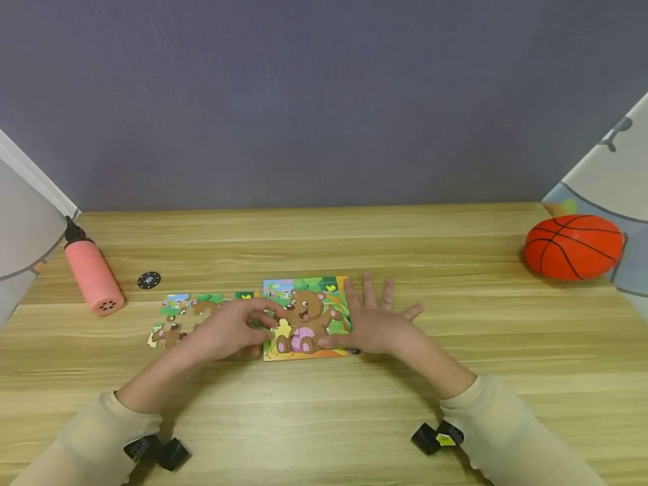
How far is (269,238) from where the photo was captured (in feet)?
1.918

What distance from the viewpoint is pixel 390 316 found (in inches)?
16.30

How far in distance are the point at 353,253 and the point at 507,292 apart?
0.261 metres

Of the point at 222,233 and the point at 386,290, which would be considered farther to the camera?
the point at 222,233

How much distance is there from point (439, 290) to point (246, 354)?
13.05 inches

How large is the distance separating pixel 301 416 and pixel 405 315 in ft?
0.708

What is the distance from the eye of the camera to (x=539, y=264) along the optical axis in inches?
21.22

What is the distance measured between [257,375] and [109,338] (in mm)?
235

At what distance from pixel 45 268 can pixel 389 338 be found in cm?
60.4

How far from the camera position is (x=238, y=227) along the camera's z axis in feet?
1.976

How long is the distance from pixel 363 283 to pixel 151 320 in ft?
1.144

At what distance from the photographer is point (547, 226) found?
1.732ft

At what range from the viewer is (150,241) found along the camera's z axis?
0.560m

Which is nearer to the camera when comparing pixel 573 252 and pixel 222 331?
pixel 222 331

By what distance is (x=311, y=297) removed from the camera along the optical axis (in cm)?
50.8

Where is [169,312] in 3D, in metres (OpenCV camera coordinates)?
(-0.249, 0.124, 0.470)

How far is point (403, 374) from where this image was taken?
1.429 feet

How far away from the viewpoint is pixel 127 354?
0.421 m

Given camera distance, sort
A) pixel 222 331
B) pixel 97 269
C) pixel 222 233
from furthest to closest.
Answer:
pixel 222 233 > pixel 97 269 > pixel 222 331

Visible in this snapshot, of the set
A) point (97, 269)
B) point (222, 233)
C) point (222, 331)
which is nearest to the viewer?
point (222, 331)

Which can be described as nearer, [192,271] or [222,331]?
[222,331]

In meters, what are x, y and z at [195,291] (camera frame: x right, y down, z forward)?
(-0.218, 0.091, 0.500)

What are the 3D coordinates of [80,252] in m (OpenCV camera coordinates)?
(-0.414, 0.018, 0.484)
